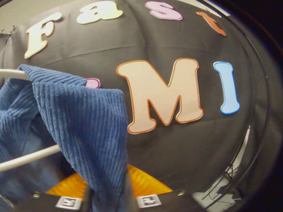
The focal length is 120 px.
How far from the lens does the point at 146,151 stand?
1.591 ft

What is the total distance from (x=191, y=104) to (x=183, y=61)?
0.207 meters

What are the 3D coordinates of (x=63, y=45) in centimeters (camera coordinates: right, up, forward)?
(-33.3, 34.2, 40.2)

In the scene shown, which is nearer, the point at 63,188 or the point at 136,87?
the point at 63,188

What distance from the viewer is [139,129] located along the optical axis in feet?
1.539

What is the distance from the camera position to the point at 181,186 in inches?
21.15

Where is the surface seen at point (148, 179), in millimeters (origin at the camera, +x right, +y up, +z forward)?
(12, -79, 96)

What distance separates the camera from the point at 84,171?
0.080 metres

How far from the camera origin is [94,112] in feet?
0.321

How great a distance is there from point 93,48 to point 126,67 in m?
0.180

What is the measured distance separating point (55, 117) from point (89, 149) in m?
0.045

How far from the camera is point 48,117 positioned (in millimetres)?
67

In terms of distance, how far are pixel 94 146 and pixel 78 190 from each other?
0.166 feet

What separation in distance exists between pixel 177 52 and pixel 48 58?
59.0 cm

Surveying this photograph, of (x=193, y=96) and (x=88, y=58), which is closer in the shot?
(x=88, y=58)

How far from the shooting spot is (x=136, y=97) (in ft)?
1.482

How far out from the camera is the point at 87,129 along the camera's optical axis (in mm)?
91

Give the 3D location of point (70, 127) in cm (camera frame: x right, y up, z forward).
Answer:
(-5.4, -1.8, 7.7)

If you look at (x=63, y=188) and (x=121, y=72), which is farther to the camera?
(x=121, y=72)

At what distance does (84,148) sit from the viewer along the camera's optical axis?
0.282 feet

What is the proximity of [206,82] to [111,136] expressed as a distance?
0.536 meters
